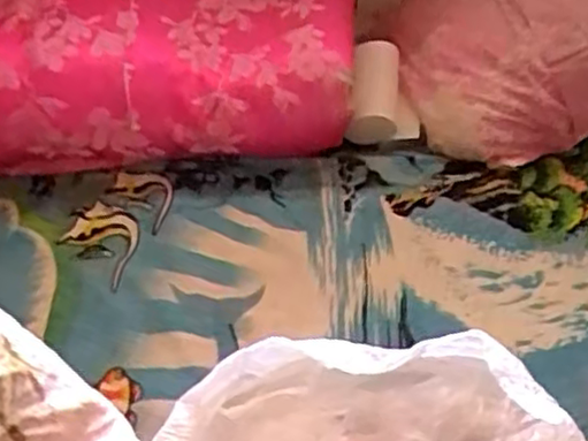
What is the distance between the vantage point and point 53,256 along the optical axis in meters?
0.885

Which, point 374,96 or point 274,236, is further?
point 374,96

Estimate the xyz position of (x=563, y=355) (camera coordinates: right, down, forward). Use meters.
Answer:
(0.280, 0.142, 0.745)

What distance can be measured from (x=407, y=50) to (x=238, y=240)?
0.360 meters

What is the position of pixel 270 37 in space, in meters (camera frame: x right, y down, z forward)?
(-0.026, -0.231, 0.957)

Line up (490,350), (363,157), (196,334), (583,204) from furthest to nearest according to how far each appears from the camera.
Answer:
(363,157) > (583,204) > (196,334) > (490,350)

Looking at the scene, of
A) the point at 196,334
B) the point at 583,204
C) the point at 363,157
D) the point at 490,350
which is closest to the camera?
the point at 490,350

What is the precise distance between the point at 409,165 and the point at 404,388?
0.424 meters

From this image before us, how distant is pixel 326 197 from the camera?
0.935 m

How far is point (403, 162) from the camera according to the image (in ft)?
3.186

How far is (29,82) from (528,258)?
0.592 m

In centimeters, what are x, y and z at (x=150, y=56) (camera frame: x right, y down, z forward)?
(-16.7, -19.7, 94.0)

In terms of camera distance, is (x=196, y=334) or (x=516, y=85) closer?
(x=196, y=334)

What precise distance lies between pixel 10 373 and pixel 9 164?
0.630 metres

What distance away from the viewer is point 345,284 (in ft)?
2.712

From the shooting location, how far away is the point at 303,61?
904mm

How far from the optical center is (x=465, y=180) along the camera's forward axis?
3.081 feet

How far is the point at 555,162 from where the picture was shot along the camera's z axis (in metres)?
0.933

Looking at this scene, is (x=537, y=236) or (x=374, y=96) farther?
(x=374, y=96)

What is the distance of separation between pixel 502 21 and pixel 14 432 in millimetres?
812

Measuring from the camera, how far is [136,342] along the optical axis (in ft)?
2.615

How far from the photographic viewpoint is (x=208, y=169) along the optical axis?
3.134ft

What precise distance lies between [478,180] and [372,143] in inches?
6.21
